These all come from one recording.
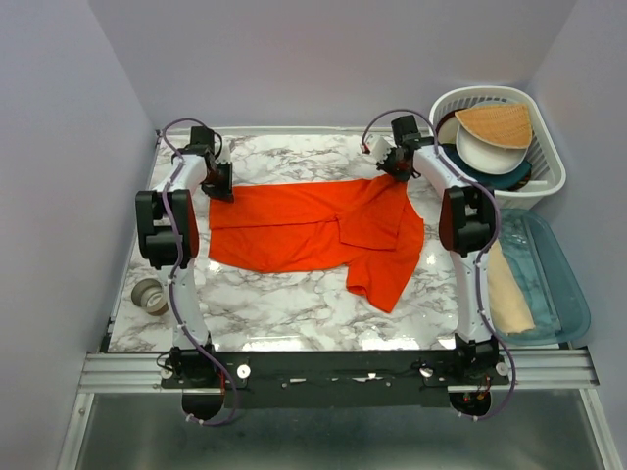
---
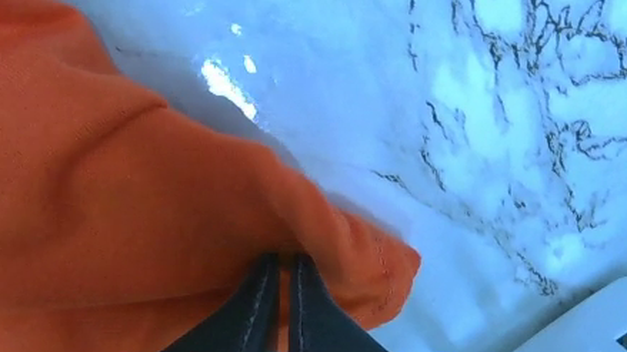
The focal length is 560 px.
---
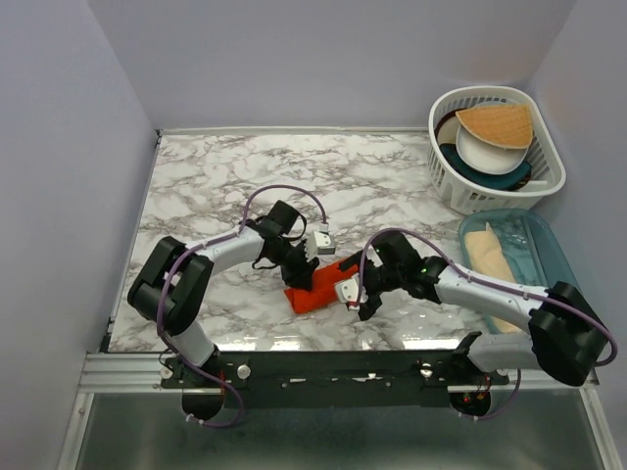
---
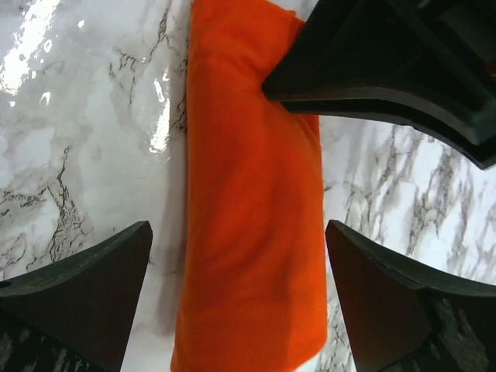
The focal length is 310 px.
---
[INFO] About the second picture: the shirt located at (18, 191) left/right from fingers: left 54 millimetres
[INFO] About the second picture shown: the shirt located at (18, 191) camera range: 116 millimetres
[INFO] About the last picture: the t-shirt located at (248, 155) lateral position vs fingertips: right 5 millimetres
